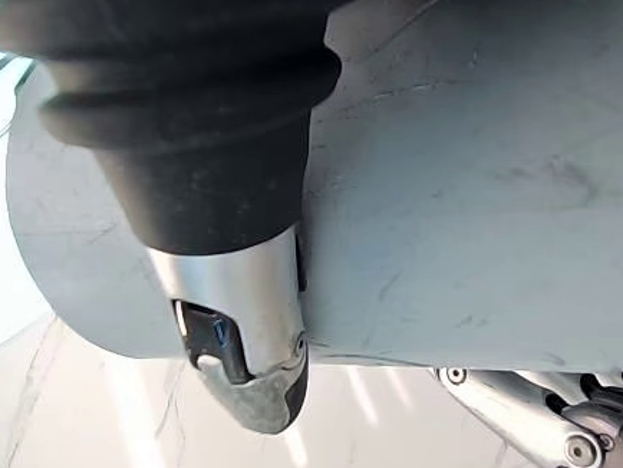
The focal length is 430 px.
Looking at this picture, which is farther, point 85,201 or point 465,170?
point 85,201

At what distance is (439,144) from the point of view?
7.5 centimetres

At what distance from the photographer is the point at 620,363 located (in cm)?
8.0

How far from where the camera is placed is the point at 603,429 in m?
0.09

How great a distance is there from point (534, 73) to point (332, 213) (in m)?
0.04

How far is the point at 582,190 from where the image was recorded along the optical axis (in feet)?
0.23

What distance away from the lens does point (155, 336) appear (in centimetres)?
10.9

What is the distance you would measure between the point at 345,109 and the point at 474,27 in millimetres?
27

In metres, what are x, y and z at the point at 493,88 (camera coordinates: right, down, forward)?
(0.032, -0.025, 0.073)

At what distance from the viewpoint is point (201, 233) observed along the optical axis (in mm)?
67

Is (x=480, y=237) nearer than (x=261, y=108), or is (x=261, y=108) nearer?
(x=261, y=108)

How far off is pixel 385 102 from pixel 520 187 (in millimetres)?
28

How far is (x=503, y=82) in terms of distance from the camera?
0.239 ft

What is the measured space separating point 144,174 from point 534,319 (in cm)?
7.2

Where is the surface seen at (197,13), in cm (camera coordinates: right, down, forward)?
(-1.2, -2.4, 4.9)

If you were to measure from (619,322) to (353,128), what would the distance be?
6.1cm

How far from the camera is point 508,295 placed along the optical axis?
0.08m

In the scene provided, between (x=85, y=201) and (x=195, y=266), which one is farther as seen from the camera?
(x=85, y=201)

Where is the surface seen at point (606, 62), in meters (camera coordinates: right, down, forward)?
(0.049, -0.028, 0.068)

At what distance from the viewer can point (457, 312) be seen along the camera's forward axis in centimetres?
8.2

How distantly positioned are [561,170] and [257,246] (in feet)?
0.17
